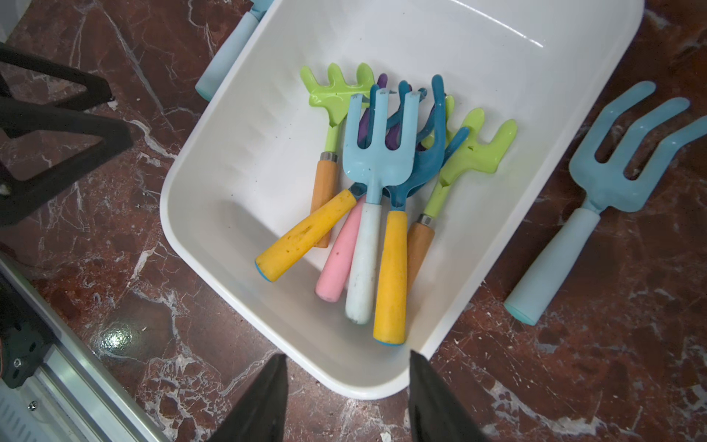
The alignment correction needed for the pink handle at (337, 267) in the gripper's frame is 0.9 cm left and 4.9 cm down.
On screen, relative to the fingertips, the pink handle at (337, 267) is higher.
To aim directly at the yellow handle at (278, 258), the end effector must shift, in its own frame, down.
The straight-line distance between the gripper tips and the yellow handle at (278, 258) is 12.9 cm.
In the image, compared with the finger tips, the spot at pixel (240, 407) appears lower.
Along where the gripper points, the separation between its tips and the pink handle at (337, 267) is 12.5 cm.
